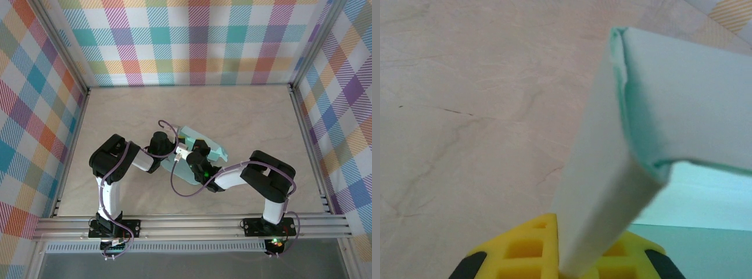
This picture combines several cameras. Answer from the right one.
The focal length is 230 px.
> Can you tell how far the table at (467, 116) is from the camera? Reply in plain English.
Maybe 148 mm.
> Tell me by how much pixel (738, 12) is farther from the camera than pixel (422, 185). Reply in plain English.
About 419 mm.
> Please determine whether pixel (587, 28) is closer to the camera than pixel (719, 258).
No.
> What is the distance between the camera and pixel (573, 31)? Reply in plain English.
That's 267 mm.
> Estimate, in the real 3D scene, the distance from pixel (738, 12) to the table at (467, 116). Reply in plain English.
roughly 676 mm
> Ranking pixel (470, 191) and pixel (631, 240) by distance from the camera, which comes out farther? Reply in plain English.
I'd go with pixel (470, 191).
> Distance from pixel (470, 191) to pixel (573, 31)? Reply in plain English.
Approximately 223 mm.
